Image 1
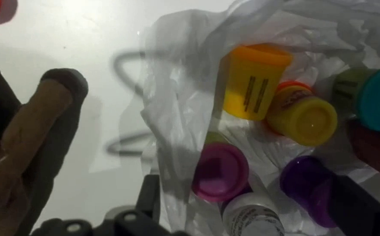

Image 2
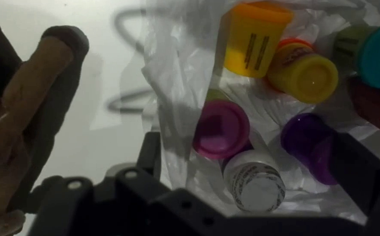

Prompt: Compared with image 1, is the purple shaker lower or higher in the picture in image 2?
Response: higher

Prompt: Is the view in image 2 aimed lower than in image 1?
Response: yes

